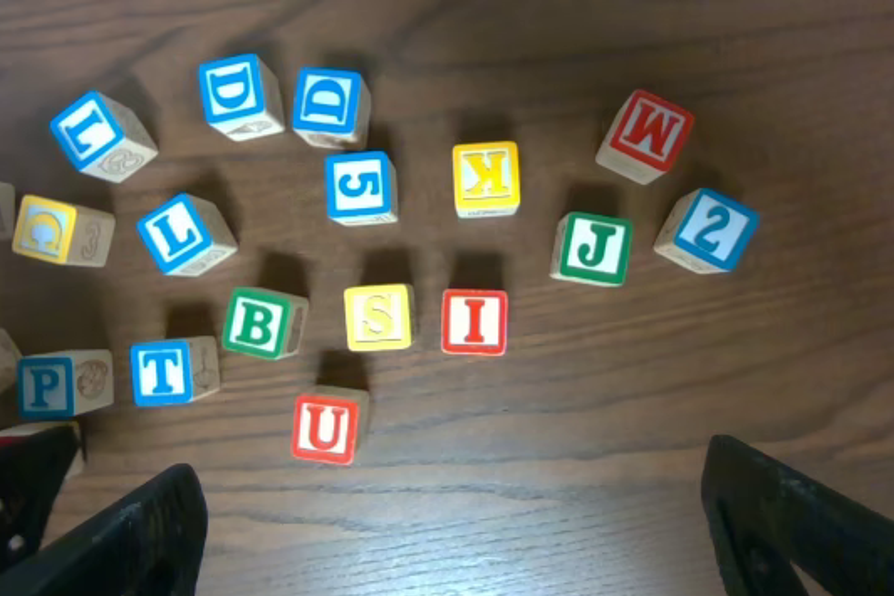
With the gripper camera view in mind, would the yellow block near (379, 304) be narrower than 2 in?
[a] No [b] Yes
b
Looking at the gripper camera image, is the red-framed cube near (472, 308) wider than 0.7 in?
[a] No [b] Yes
b
Which 3D move takes the red-framed cube near (472, 308) to the yellow block near (379, 304), stated as camera left/right, up/down and forward/back distances?
[a] right by 1.7 in, then up by 0.1 in, then forward by 0.1 in [b] left by 1.7 in, then up by 0.1 in, then forward by 0.1 in
b
I'm curious, is the yellow-edged block near (483, 160) narrower than 2 in?
[a] No [b] Yes
b
Measured from the camera's view, what's the offset of the yellow block near (379, 304) from the yellow-edged block near (483, 160) in left/right, up/down and forward/back?
[a] left by 1.9 in, then down by 2.6 in, then forward by 0.2 in [b] right by 1.9 in, then up by 2.6 in, then forward by 0.2 in [c] left by 1.9 in, then up by 2.6 in, then forward by 0.2 in [d] right by 1.9 in, then down by 2.6 in, then forward by 0.2 in
a
